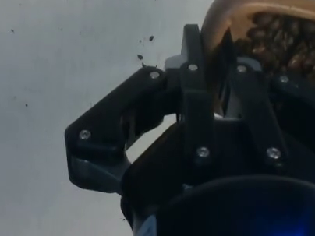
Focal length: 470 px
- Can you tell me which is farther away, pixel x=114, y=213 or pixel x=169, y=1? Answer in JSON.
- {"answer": "pixel x=114, y=213"}
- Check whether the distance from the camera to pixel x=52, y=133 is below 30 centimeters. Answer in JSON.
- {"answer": false}
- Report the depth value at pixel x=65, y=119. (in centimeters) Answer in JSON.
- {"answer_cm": 46.4}
